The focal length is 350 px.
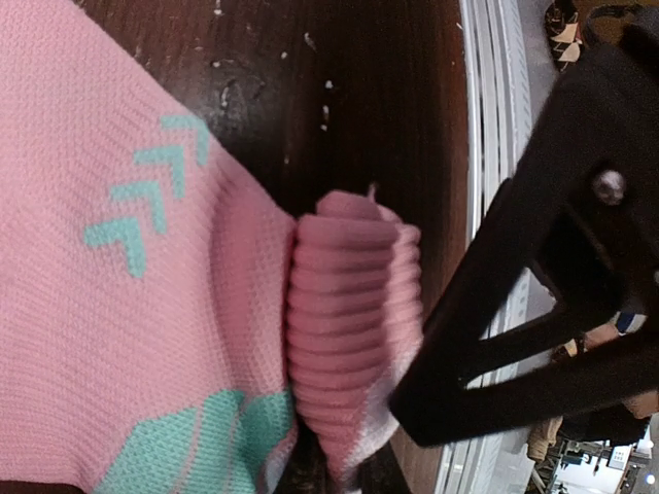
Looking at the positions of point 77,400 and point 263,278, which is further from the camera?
point 263,278

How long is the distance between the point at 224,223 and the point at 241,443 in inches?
2.05

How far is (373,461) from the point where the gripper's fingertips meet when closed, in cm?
2.5

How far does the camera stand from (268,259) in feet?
0.243

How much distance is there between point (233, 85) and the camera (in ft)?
0.243

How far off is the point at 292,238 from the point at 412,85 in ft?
0.299

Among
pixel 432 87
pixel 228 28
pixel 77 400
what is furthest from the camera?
pixel 432 87

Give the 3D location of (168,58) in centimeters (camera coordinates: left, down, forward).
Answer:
(3.7, -4.4, 6.1)

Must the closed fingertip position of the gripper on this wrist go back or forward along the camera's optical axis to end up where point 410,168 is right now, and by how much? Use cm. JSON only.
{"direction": "forward", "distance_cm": 3.6}

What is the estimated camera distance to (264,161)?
83 millimetres

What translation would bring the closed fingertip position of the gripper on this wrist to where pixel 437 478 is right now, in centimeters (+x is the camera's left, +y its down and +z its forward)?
(-6.2, 8.9, 9.3)

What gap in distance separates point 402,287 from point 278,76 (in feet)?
0.208

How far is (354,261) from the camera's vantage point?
77mm

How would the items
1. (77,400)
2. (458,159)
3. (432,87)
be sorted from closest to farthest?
1. (77,400)
2. (432,87)
3. (458,159)

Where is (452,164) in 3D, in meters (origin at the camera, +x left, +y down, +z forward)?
(-0.054, -0.044, 0.155)

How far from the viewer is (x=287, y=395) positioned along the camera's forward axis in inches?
2.99

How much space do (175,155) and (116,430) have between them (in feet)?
0.184

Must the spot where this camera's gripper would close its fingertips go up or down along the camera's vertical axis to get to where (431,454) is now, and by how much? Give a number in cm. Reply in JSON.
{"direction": "down", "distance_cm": 6.0}

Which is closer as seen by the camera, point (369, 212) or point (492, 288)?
point (492, 288)

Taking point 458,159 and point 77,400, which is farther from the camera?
point 458,159

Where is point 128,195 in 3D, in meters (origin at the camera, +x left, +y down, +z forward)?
(0.039, -0.011, 0.055)

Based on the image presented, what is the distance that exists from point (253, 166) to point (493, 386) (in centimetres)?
7.4

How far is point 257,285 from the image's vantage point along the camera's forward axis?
0.073 meters

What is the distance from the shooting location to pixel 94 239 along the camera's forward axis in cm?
5.1

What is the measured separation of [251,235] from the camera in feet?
0.237

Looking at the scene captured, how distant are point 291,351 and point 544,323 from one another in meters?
0.087

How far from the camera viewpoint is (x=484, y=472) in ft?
0.847
